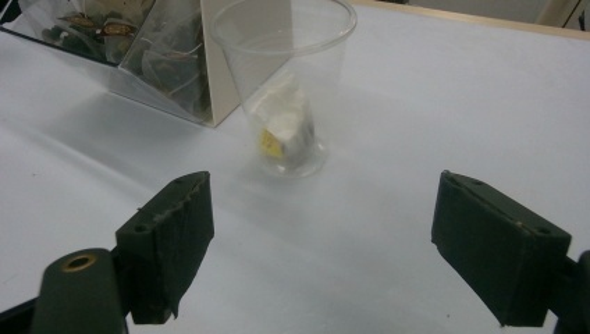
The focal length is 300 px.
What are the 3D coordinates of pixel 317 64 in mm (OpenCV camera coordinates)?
(10, -44, 131)

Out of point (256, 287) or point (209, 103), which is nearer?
point (256, 287)

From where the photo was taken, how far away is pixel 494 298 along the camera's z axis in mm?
71

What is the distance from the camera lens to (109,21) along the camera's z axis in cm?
21.8

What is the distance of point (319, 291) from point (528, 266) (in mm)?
104

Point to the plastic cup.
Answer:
[285, 84]

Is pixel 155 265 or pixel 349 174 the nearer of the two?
pixel 155 265

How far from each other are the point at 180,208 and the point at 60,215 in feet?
0.546

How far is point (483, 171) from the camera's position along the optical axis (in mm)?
196

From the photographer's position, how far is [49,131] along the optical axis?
24.4 cm

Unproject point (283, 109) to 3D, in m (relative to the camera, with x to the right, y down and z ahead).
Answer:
(-0.006, -0.030, 0.160)

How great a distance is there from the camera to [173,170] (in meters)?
0.208

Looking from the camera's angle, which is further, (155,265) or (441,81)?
(441,81)

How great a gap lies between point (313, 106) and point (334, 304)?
3.91 inches

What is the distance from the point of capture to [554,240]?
0.061m

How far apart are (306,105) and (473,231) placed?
0.100m

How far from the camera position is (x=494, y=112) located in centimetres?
23.4

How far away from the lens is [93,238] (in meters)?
0.176
